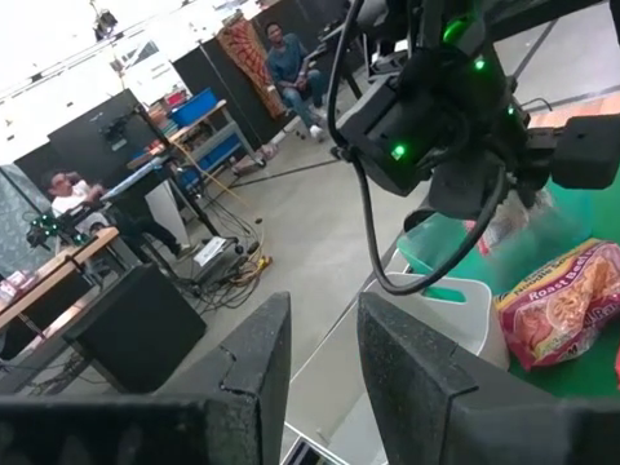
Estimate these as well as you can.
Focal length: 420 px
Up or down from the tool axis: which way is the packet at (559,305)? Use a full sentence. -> For pointing at the packet at (559,305), the required vertical shift in the gripper's own frame is down.
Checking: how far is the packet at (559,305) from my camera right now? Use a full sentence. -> The estimated depth of the packet at (559,305) from the camera is 348 millimeters.
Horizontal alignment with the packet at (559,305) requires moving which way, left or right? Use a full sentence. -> Relative to the end effector, the packet at (559,305) falls on the right.
